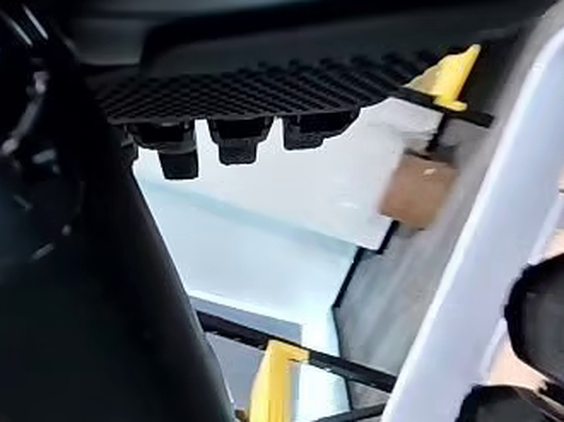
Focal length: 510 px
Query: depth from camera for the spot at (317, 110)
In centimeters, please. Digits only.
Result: 8.4
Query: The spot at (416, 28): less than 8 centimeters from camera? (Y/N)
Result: Y
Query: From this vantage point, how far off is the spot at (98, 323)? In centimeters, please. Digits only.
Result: 5.7
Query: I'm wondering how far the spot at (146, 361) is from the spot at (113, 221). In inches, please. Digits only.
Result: 0.7
